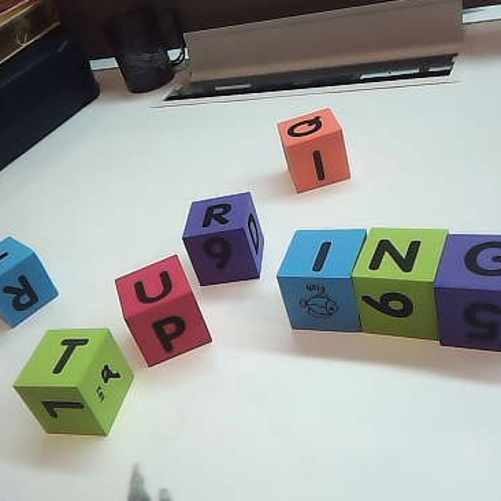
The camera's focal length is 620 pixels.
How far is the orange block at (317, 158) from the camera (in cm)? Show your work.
Real span: about 6.8 cm
Opposite edges: (306, 114), (324, 185)
Apparent span = sqrt((324 - 306)^2 + (185 - 114)^2) = 73 px
Distance from the camera = focal length * real span / apparent span = 620 * 6.8 / 73 = 57.8 cm
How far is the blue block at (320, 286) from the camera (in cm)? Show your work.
Real span: about 6.9 cm
Opposite edges: (318, 328), (323, 230)
Apparent span = sqrt((323 - 318)^2 + (328 - 230)^2) = 98 px
Distance from the camera = focal length * real span / apparent span = 620 * 6.9 / 98 = 43.7 cm
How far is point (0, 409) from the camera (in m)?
0.468
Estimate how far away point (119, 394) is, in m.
0.435
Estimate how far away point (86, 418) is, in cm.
41.0
